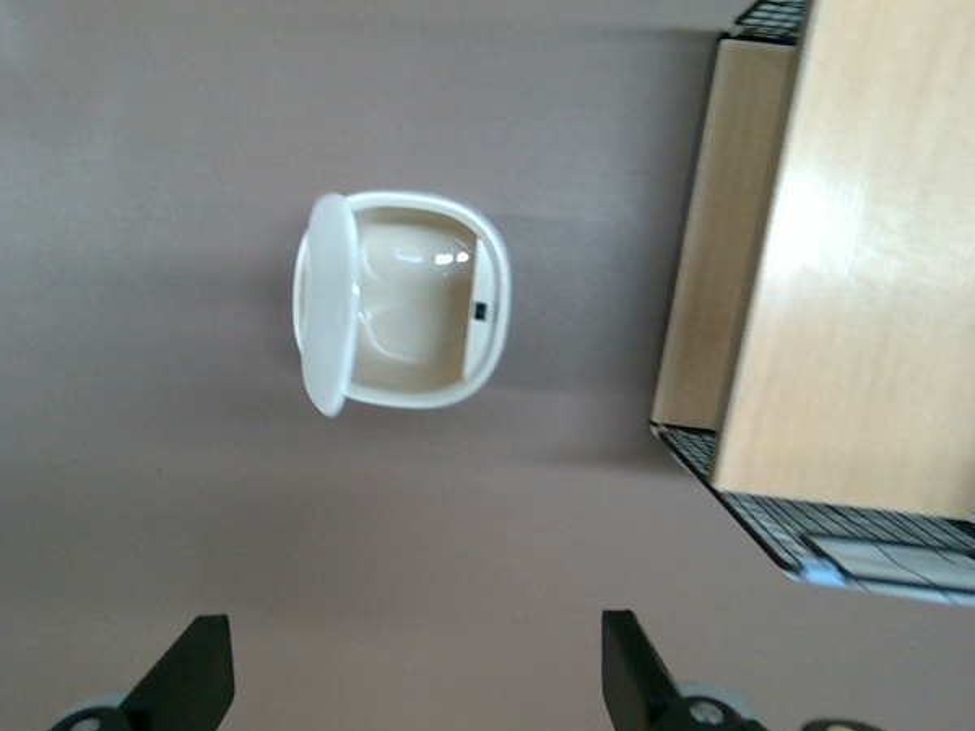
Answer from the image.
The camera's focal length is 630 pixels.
Query: From the tips of the fingers, how far forward along the approach axis is the trash can in inches? Just the number.
Result: 14.6
Query: Left of the end effector or right of it, where's the trash can?
Result: left
